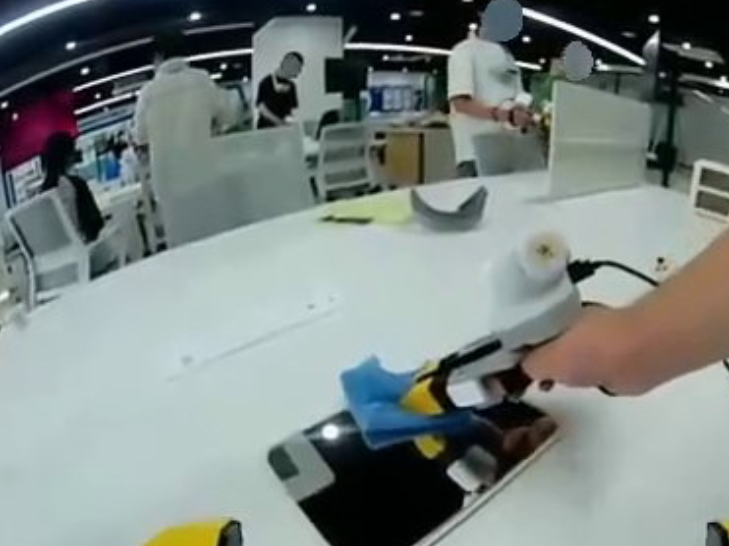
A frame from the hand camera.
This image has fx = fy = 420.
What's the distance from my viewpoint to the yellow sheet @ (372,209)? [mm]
Around 1124 millimetres.

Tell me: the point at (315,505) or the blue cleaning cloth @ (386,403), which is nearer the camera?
The point at (315,505).

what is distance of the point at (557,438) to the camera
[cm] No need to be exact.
Around 32 centimetres.

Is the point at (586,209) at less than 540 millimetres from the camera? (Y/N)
N.

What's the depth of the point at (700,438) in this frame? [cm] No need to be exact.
Around 28 centimetres.

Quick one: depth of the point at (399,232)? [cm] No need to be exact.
Around 91 centimetres.

